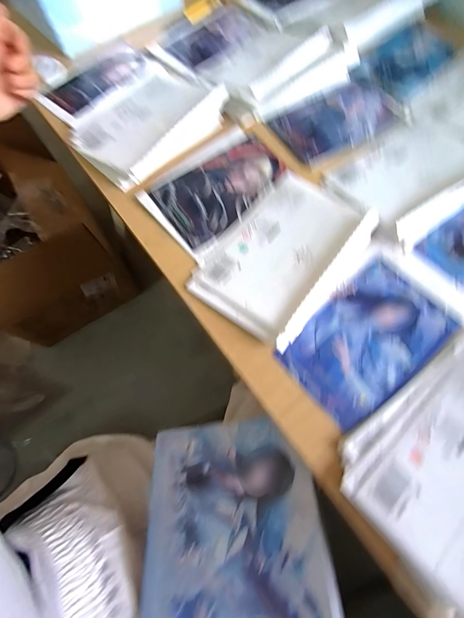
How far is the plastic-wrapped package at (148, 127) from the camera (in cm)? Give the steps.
Opposite edges: (98, 170), (221, 85)
True size ≈ 20.6 cm
Size in the image = √((221 - 98)² + (170 - 85)²) = 150 px
Focal length ≈ 290 px
Depth = focal length · true size / size in the image = 290 · 20.6 / 150 = 39.8 cm
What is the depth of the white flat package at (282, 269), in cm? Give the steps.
Opposite edges: (336, 196), (222, 315)
True size ≈ 18.3 cm
Size in the image = √((336 - 222)² + (315 - 196)²) = 165 px
Depth = focal length · true size / size in the image = 290 · 18.3 / 165 = 32.2 cm
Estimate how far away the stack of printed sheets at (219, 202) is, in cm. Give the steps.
Opposite edges: (166, 231), (260, 141)
True size ≈ 16.7 cm
Size in the image = √((260 - 166)² + (231 - 141)²) = 130 px
Depth = focal length · true size / size in the image = 290 · 16.7 / 130 = 37.3 cm
